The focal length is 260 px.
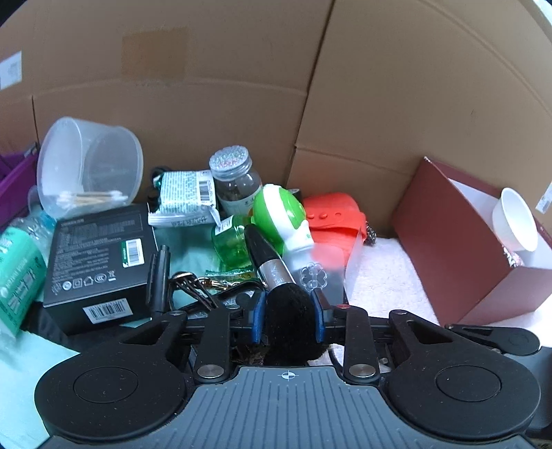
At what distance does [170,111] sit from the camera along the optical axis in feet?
0.739

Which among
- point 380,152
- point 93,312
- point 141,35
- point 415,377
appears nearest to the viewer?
point 415,377

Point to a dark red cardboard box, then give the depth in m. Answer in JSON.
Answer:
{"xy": [459, 242], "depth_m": 0.216}

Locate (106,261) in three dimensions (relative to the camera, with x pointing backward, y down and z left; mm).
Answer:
(-158, 22, 134)

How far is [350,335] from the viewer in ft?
0.254

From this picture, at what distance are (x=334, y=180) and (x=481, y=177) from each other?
25.1 cm

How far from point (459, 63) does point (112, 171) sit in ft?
1.322

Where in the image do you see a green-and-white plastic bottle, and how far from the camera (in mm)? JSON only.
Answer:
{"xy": [280, 216], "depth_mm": 202}

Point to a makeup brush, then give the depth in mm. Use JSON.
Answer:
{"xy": [288, 323], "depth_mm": 119}

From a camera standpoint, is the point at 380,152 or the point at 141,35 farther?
the point at 380,152

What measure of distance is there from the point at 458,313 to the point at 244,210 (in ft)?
0.787

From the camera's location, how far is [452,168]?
29.3 cm

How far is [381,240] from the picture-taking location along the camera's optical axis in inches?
12.78

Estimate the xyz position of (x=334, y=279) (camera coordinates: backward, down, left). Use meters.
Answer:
(-0.211, 0.039, -0.042)

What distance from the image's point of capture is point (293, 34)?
192mm

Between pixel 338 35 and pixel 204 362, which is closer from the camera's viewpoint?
pixel 204 362

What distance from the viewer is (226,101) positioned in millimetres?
230

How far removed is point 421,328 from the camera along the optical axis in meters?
0.080

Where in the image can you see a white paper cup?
(516,220)

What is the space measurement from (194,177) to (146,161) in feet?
0.251

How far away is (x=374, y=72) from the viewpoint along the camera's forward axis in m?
0.218

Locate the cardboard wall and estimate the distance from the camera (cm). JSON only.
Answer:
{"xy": [241, 86], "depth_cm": 22.2}
